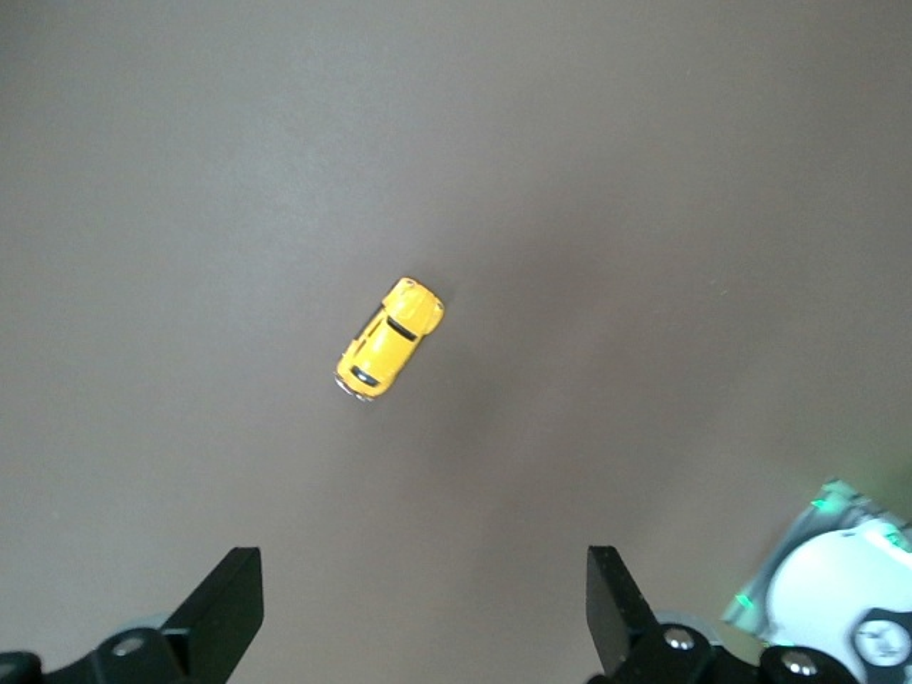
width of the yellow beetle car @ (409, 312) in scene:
1.8 inches
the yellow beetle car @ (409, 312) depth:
17.5 inches
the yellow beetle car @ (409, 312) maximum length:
4.2 inches
